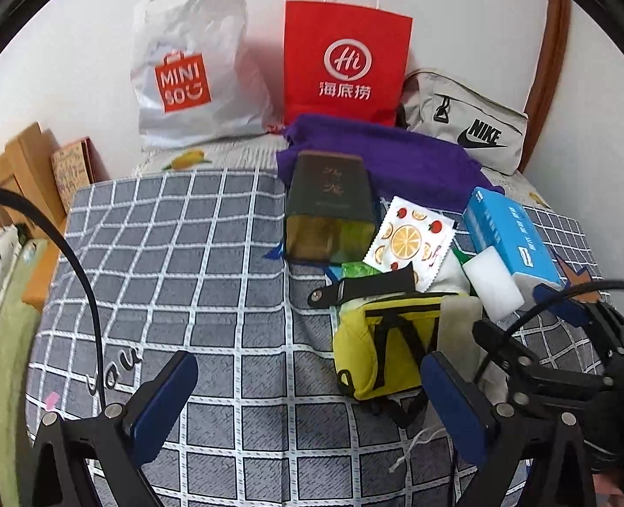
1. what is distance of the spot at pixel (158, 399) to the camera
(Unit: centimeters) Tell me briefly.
The spot at pixel (158, 399) sits 6.8 centimeters from the camera.
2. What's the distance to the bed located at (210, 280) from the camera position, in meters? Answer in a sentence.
In camera coordinates, the bed located at (210, 280) has a depth of 0.237 meters.
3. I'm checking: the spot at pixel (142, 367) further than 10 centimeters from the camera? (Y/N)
Y
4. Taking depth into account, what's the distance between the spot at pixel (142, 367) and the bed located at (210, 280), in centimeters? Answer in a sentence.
A string stretched from the spot at pixel (142, 367) to the bed located at (210, 280) would measure 10.3 centimeters.
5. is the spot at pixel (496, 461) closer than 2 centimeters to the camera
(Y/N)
N
